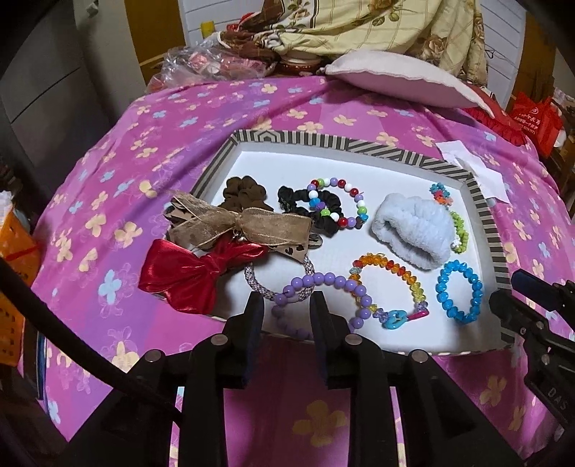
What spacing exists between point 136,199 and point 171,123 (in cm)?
25.5

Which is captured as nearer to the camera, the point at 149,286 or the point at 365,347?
the point at 365,347

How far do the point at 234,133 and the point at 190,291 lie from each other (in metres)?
0.212

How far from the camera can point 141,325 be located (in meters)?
0.166

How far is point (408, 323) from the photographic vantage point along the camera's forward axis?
0.519 feet

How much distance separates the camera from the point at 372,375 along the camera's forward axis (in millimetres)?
58

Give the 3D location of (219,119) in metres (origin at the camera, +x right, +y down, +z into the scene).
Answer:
(-0.133, -0.237, 0.366)

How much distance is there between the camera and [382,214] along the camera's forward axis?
18.3 centimetres

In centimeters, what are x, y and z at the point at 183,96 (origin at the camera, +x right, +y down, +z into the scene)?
(-29.5, -40.7, 47.2)

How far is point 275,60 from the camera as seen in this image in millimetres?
587

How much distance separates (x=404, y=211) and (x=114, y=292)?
304mm

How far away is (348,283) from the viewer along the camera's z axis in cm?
17.0

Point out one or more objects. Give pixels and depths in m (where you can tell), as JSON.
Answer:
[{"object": "red bow", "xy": [194, 275], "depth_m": 0.151}, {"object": "striped-rim tray", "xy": [406, 153], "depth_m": 0.229}, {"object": "pink flowered cloth", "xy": [108, 201], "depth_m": 0.258}, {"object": "purple bead bracelet", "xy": [325, 280]}, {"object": "tan ribbon bow", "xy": [244, 225], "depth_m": 0.171}]

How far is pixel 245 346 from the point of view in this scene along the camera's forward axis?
75mm

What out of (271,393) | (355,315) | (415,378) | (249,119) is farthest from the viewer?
(249,119)

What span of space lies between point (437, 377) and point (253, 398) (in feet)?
0.444

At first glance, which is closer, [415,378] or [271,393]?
[415,378]

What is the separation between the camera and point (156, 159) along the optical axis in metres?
0.309
